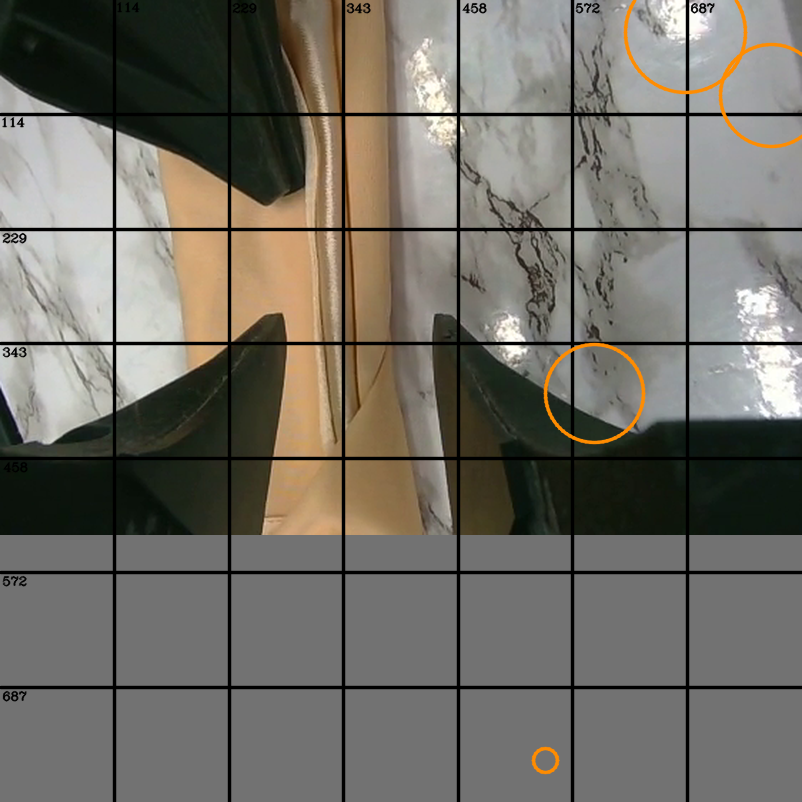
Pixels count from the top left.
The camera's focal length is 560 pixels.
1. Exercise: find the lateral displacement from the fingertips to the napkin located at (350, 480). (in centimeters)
Roughly 0.3 cm to the left for the napkin located at (350, 480).
